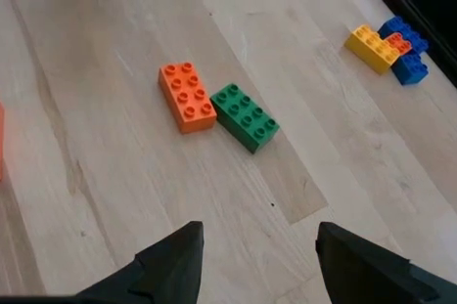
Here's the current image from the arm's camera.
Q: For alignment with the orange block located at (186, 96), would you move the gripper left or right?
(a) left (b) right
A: (a)
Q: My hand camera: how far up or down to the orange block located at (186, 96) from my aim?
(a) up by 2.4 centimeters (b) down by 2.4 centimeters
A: (a)
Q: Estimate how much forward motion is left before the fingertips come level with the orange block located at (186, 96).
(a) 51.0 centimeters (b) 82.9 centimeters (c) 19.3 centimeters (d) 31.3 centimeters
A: (c)
